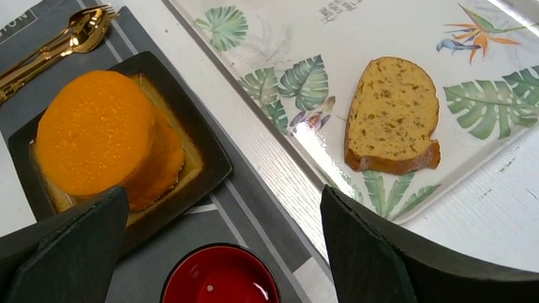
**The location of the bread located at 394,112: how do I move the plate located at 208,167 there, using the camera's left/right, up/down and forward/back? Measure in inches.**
7.0 inches to the right; 2.1 inches up; 0.7 inches back.

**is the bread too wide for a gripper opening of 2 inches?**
Yes.

